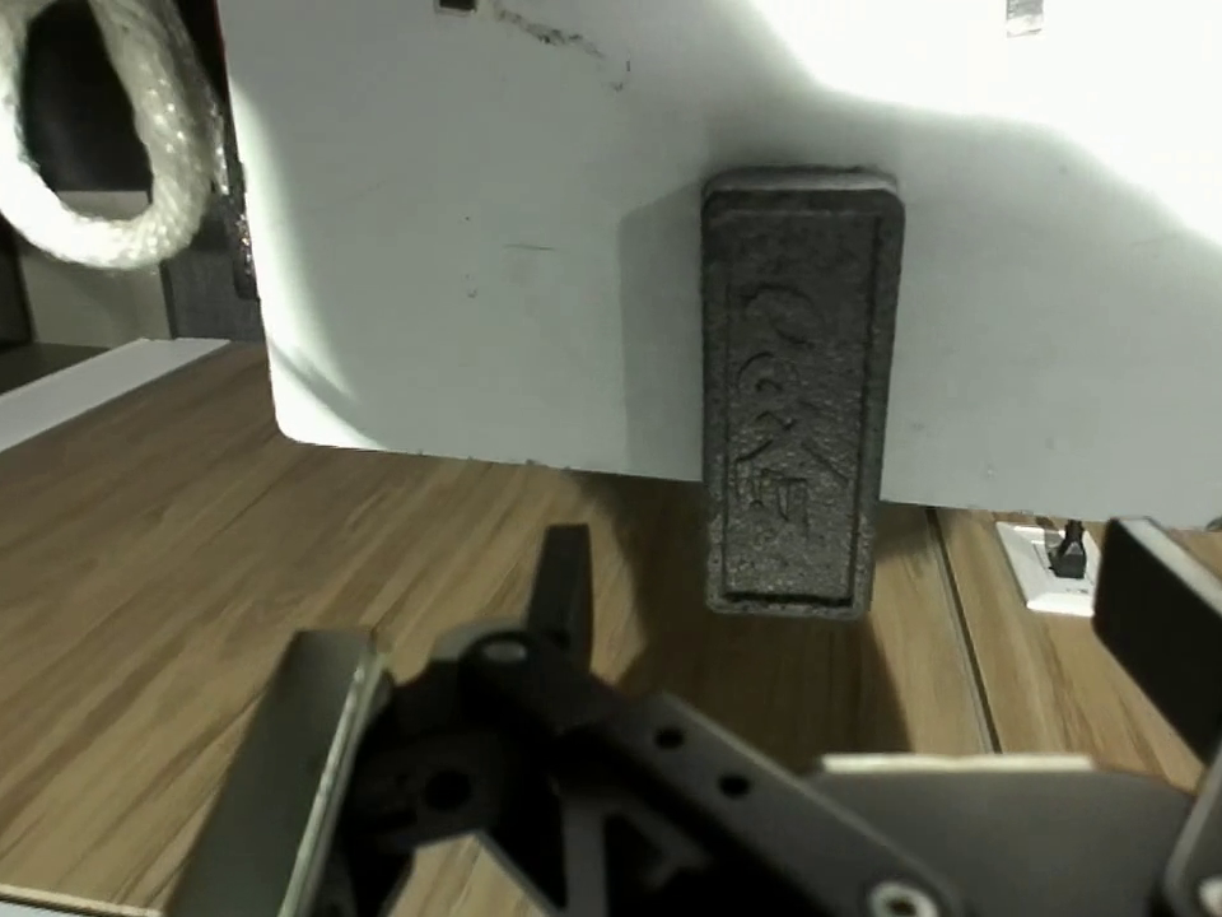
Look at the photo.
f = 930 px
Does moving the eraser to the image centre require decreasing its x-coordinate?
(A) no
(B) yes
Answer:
(B)
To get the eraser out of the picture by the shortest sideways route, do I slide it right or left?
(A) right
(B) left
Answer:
(A)
